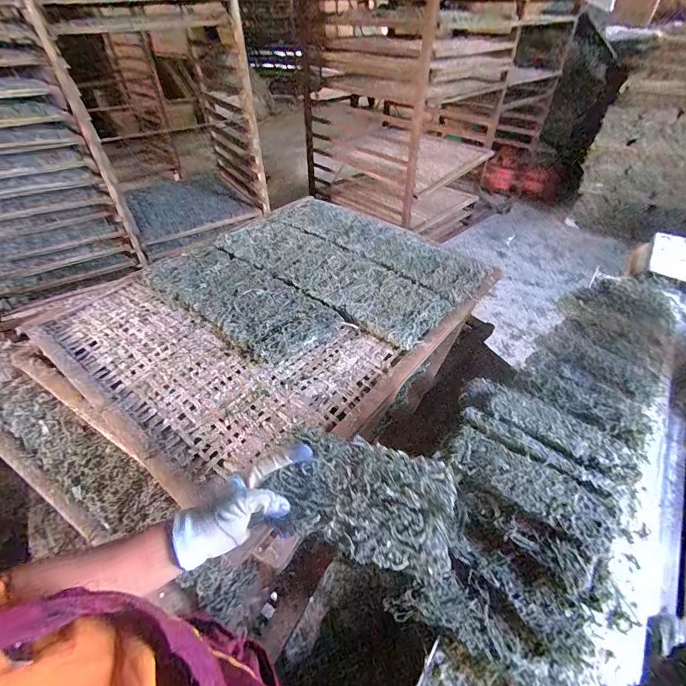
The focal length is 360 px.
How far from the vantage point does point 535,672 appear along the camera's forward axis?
0.428 m

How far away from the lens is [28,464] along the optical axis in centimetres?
68.1

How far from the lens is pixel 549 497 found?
47.6cm

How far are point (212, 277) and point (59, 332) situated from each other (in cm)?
37.4

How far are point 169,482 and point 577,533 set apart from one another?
0.586 m

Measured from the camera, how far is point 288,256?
104.6 centimetres

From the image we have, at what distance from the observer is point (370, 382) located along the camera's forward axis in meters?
0.726

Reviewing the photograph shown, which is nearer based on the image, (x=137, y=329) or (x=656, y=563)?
(x=656, y=563)

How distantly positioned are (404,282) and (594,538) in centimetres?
64.9

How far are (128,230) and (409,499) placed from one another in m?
2.454

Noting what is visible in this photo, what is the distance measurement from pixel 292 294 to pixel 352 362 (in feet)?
0.859

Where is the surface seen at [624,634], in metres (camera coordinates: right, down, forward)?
(0.370, 0.382, 0.472)

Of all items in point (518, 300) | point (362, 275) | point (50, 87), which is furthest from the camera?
point (518, 300)

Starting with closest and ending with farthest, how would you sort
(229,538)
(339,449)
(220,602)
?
(229,538) < (339,449) < (220,602)

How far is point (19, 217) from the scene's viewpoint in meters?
1.932

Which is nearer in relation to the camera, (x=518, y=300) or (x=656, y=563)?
(x=656, y=563)

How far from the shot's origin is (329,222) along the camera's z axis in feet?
3.964

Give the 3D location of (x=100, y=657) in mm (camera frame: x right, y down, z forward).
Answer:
(-152, 197, 226)

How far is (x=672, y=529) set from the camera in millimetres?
606

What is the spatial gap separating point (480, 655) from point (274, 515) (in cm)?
31.3

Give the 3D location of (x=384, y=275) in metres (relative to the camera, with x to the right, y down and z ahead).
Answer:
(0.110, -0.181, 0.960)

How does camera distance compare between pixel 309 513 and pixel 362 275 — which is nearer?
pixel 309 513

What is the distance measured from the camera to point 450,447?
0.512m
